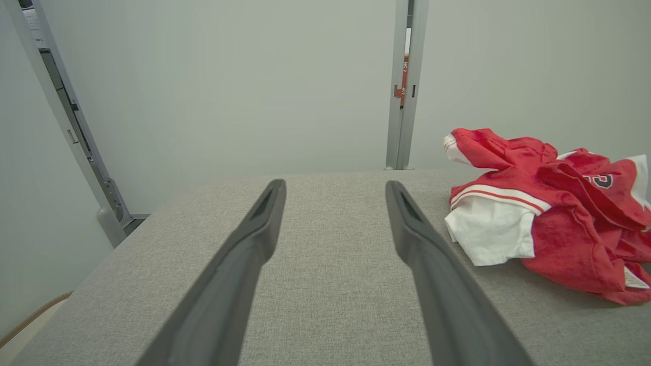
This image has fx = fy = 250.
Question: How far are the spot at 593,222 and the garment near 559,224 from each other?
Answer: approx. 4.3 cm

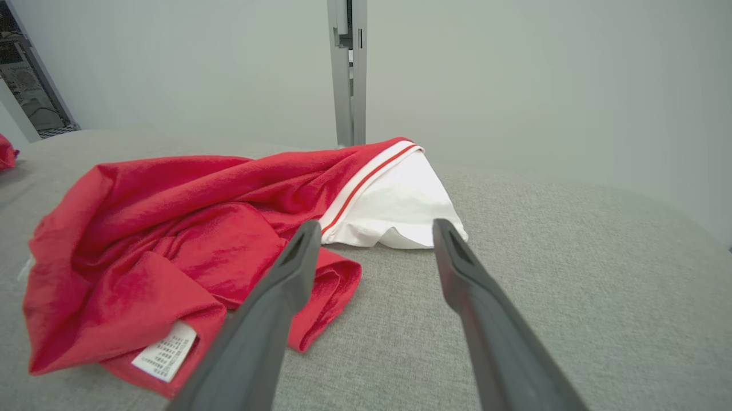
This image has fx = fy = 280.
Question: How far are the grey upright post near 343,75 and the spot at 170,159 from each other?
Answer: approx. 49.2 cm

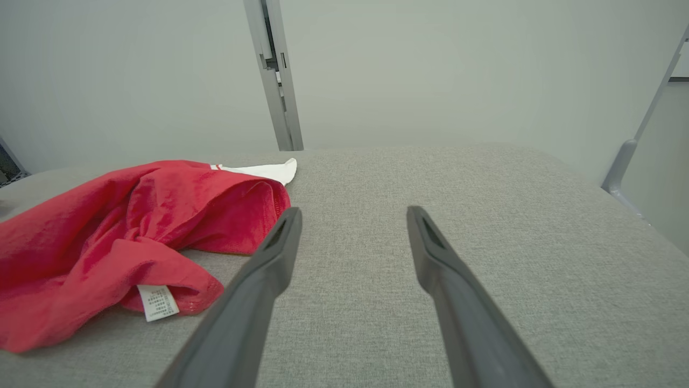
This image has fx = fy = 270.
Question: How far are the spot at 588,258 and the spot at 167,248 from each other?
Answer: approx. 37.5 cm

